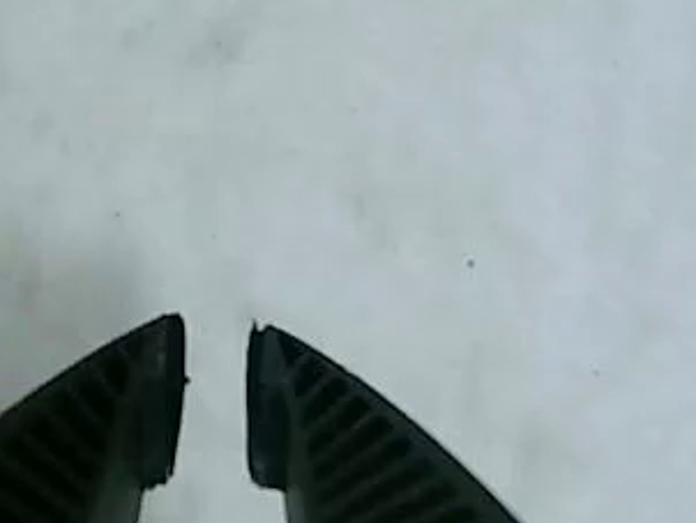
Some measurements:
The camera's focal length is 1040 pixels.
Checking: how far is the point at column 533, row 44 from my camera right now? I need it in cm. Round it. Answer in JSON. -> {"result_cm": 18}
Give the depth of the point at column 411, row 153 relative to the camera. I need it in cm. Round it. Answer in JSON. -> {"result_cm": 17}
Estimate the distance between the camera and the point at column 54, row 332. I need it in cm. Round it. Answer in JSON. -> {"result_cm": 14}
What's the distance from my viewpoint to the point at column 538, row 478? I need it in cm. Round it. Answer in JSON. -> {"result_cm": 17}
